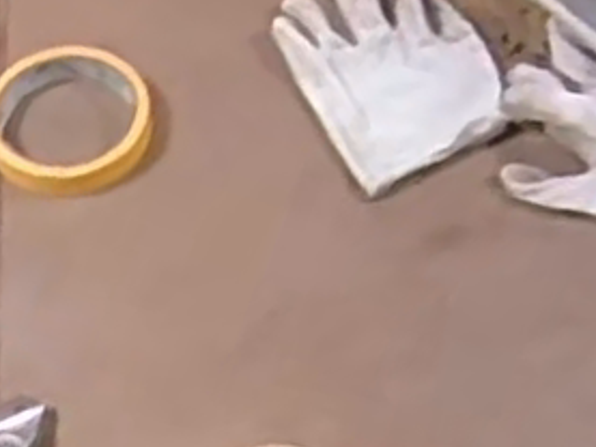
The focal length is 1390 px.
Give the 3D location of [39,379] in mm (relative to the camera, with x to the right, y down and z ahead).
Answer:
(-133, 81, 712)

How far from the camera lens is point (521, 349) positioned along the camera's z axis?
0.721 meters

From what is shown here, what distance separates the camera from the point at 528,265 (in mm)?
746

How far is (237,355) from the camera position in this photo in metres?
0.721

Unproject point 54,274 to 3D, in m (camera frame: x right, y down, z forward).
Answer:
(-0.132, 0.027, 0.749)

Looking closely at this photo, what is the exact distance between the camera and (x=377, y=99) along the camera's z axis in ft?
2.617

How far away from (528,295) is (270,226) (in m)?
0.141

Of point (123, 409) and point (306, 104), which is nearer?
point (123, 409)

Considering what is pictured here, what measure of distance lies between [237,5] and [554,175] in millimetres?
221

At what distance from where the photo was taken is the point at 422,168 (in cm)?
77.6

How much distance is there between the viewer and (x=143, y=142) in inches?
30.56

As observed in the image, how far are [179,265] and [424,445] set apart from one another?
16.1 centimetres

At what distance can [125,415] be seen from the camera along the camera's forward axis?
0.703m

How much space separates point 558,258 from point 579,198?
0.038 meters

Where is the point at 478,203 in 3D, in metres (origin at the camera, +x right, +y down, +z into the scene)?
(0.098, -0.011, 0.766)

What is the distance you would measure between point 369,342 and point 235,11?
0.238m

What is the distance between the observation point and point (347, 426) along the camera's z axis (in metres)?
0.703

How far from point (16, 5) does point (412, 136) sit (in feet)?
0.852

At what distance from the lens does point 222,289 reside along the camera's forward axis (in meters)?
0.737

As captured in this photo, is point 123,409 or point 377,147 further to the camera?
point 377,147
